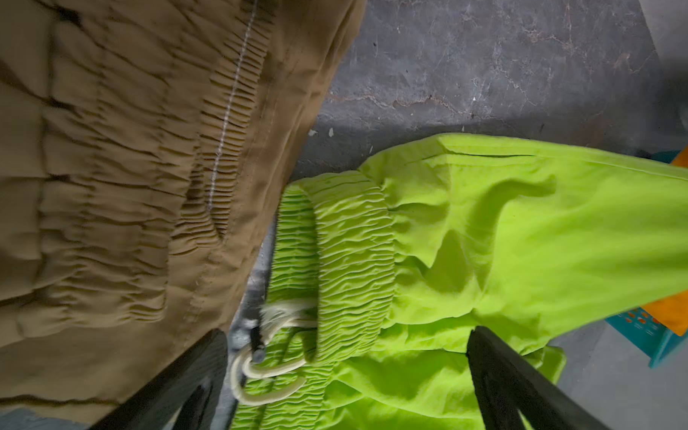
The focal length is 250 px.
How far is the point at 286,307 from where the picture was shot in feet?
0.566

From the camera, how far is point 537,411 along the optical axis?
6.4 cm

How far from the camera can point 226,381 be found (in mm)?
191

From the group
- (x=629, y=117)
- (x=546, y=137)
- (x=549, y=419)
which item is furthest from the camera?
(x=629, y=117)

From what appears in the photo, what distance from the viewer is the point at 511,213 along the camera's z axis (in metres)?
0.237

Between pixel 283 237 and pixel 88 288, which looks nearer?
pixel 88 288

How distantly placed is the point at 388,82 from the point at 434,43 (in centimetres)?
4.6

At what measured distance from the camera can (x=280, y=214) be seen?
0.162 meters

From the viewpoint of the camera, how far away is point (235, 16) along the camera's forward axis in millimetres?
107

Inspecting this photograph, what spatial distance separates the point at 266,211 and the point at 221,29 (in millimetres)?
89

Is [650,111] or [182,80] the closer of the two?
[182,80]

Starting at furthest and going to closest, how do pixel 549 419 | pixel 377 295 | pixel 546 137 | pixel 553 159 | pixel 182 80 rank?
1. pixel 546 137
2. pixel 553 159
3. pixel 377 295
4. pixel 182 80
5. pixel 549 419

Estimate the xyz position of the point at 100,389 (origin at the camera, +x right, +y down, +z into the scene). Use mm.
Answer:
(-126, 84, 138)

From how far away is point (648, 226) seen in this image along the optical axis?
0.939ft

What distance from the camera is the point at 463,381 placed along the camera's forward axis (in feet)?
0.856

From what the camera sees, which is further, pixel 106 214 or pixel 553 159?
pixel 553 159

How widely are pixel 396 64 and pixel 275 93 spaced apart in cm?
8.9

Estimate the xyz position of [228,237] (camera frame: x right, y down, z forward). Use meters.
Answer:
(-0.067, 0.012, 0.150)

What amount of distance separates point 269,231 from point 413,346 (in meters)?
0.164

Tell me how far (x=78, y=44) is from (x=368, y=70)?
0.450 feet

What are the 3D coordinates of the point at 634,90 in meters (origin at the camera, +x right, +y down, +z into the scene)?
(0.398, -0.159, 0.331)

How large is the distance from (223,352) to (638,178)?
0.414 m

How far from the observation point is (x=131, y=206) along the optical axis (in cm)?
9.7
